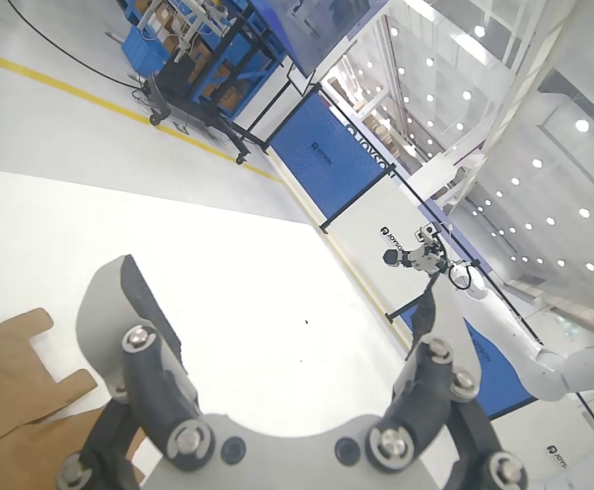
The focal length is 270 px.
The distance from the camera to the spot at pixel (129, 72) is 7.4 ft.
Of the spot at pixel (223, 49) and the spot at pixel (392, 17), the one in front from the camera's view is the spot at pixel (223, 49).
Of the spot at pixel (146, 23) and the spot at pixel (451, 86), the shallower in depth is the spot at pixel (146, 23).
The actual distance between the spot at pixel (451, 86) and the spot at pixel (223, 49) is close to 16.0 ft.
